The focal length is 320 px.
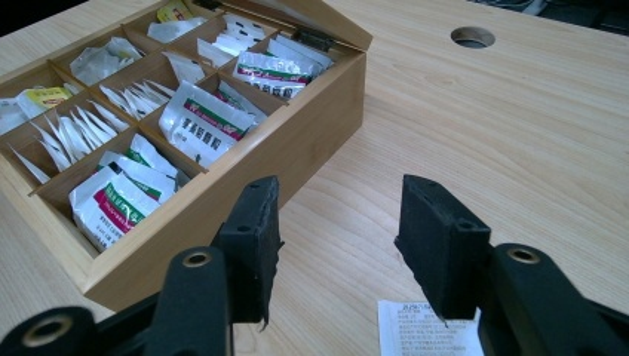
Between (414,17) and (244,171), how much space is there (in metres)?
0.350

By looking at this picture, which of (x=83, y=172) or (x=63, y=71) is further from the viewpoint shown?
(x=63, y=71)

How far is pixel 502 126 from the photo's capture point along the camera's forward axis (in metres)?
0.285

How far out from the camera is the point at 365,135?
291 millimetres

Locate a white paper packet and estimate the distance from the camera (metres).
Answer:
(429, 331), 0.189 metres

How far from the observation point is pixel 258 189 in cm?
9.4

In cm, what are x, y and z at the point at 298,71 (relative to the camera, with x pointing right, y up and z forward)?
(-1.1, 7.5, 22.9)

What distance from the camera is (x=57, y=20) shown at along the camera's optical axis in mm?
481

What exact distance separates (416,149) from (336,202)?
8.7 cm

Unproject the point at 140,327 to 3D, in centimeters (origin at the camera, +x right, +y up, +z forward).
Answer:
(-3.4, -2.9, 6.2)

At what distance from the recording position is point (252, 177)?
7.94 inches

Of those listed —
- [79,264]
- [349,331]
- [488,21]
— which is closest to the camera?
[79,264]

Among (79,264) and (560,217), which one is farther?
(560,217)

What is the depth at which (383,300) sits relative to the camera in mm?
203

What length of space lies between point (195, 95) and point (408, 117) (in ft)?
0.618

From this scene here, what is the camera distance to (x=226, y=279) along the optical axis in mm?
62

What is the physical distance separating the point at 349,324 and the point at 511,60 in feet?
1.068

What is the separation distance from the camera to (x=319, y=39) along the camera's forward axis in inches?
10.21
